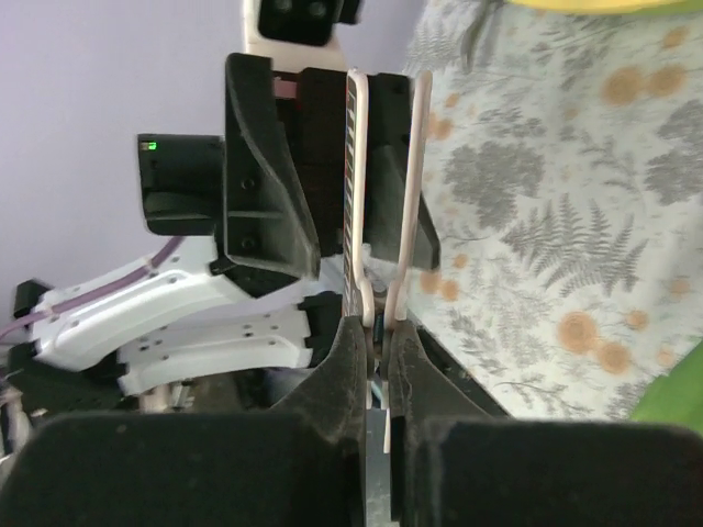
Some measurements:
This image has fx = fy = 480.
Tell me the distance from the viewpoint to the surface at <59, 166>. Reply in plain English. -> Approximately 25.7 in.
Could you check which is nearer to the camera, the surface at <212, 182> or the surface at <602, 187>? Reply in plain English. -> The closer one is the surface at <212, 182>.
How far back from the lens is the surface at <56, 126>? Reply in plain English. -> 24.8 in from the camera.
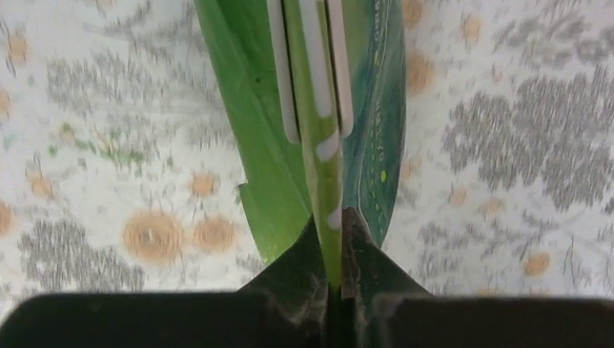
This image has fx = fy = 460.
Tell me the distance from the viewpoint to the surface at <184, 29>. Reply in plain English. -> Approximately 11.0 in.
Could you check which is nearer to the camera, the surface at <154, 28> or the surface at <155, 256>? Reply in plain English. -> The closer one is the surface at <154, 28>.
How far back from the lens is the surface at <157, 260>? Reply in plain English. -> 13.0 in from the camera.
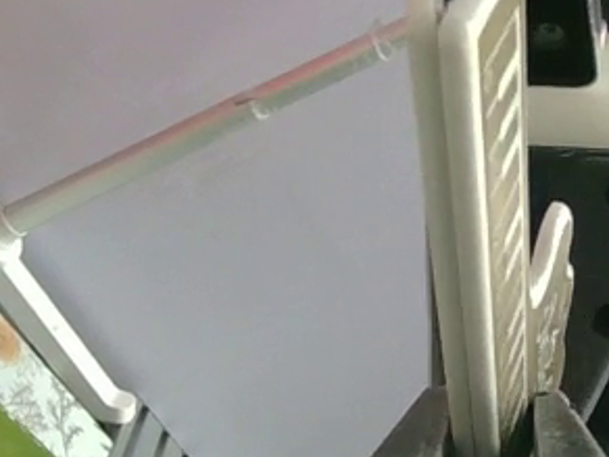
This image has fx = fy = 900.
Tell me the distance from the viewpoint to the surface at <372, 249>. Reply in plain English. -> Approximately 30.9 in.
Could you check which is nearer to the camera, the surface at <349, 209> or the surface at <436, 82>? Reply in plain English. -> The closer one is the surface at <436, 82>.
How far back from the lens is the surface at <107, 391>? Reply in plain English. -> 31.3 in from the camera.
